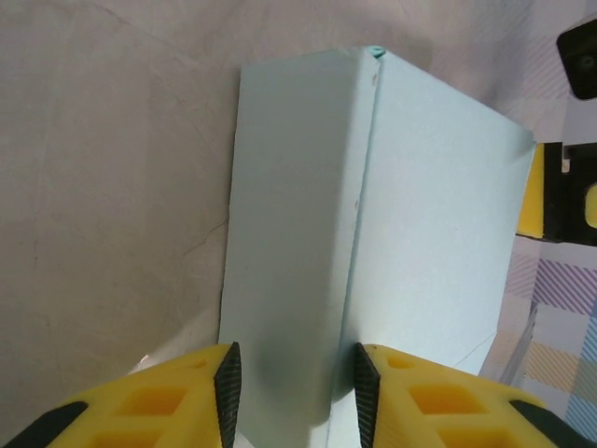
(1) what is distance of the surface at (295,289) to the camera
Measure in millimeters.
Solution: 86 mm.
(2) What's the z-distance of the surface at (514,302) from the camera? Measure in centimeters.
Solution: 47.7 cm.
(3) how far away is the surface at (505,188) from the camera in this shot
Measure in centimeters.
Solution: 15.6 cm.
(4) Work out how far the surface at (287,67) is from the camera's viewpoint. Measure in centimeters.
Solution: 8.3 cm.
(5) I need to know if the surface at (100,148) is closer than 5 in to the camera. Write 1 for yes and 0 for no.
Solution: 1
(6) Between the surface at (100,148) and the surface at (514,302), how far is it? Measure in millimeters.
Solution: 533 mm.
